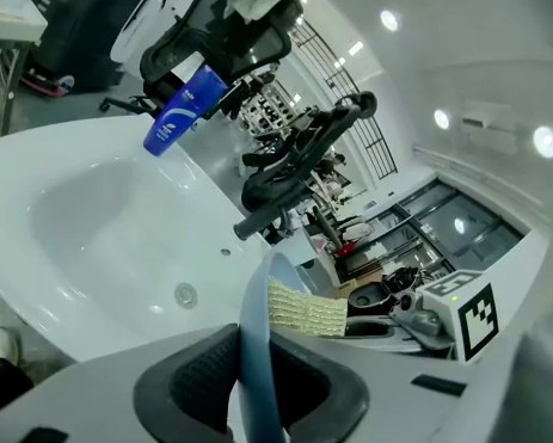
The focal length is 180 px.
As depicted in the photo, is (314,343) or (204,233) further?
(204,233)

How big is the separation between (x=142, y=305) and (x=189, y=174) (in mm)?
277

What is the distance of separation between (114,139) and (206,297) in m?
0.359

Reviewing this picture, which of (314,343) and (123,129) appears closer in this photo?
(314,343)

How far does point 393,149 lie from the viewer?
5.250 m

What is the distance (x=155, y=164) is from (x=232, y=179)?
186.1 cm

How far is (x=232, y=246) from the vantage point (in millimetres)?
372

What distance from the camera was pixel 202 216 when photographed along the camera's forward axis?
340 mm

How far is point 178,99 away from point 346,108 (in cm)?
74.0

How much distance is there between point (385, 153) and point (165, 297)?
21.708ft

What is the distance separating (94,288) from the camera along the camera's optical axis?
0.178m

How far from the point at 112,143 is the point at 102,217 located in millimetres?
125

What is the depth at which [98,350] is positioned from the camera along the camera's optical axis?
0.479 ft

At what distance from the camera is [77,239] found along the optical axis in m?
0.168

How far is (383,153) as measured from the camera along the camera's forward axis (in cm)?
531.2

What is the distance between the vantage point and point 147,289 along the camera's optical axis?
259 millimetres

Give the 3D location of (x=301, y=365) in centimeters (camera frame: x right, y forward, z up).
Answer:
(1.3, 6.5, -6.2)

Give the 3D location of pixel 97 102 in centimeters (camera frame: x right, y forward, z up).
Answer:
(-107.1, 69.6, 81.1)

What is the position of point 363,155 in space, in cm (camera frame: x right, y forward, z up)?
(270.6, 536.9, 202.8)

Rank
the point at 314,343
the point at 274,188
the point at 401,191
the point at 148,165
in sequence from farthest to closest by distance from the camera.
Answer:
the point at 401,191 > the point at 274,188 > the point at 148,165 > the point at 314,343

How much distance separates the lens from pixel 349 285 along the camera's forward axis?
3.556m

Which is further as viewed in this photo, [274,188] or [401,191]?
[401,191]

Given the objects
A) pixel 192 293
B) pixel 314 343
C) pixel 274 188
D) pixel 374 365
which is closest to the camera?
pixel 374 365
